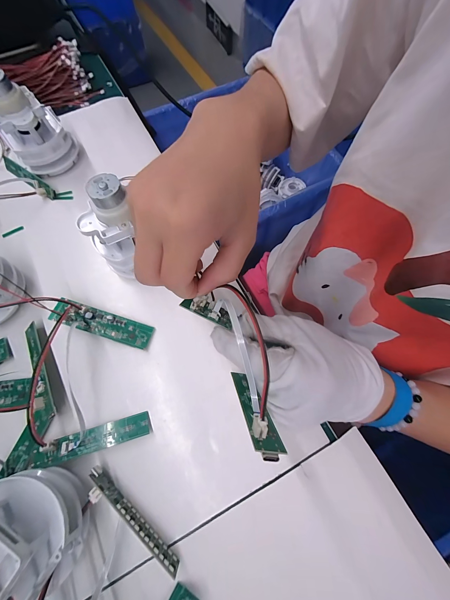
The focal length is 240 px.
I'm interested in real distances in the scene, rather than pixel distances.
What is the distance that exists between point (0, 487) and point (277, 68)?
368mm

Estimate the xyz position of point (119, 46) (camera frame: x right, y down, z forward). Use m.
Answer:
(-0.596, -1.424, 1.368)

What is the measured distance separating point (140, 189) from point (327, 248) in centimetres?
17.9

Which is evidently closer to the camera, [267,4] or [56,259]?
[56,259]

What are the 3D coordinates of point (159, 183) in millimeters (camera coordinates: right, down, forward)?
(-33, -59, 124)

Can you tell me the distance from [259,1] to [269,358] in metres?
1.925

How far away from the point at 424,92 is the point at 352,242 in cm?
10.2

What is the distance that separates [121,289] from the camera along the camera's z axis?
0.774 feet

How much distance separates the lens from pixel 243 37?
1.535 metres

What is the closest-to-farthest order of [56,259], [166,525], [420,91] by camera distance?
[420,91] < [166,525] < [56,259]

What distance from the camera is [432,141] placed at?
14.5 centimetres

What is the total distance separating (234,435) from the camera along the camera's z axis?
0.626 feet

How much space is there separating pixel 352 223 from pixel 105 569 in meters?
0.301

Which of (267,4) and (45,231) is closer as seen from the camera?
(45,231)

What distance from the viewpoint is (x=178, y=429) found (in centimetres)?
19.3

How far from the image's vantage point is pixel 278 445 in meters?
0.125

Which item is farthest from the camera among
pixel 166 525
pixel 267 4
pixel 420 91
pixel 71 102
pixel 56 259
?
pixel 267 4

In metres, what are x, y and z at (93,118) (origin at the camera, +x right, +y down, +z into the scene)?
(-0.172, -0.236, 0.317)

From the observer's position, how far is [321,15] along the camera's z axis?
0.567ft

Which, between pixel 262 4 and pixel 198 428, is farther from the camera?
pixel 262 4

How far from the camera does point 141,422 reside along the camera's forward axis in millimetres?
191

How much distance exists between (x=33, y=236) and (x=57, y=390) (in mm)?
167

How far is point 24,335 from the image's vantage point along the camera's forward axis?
22.6 cm
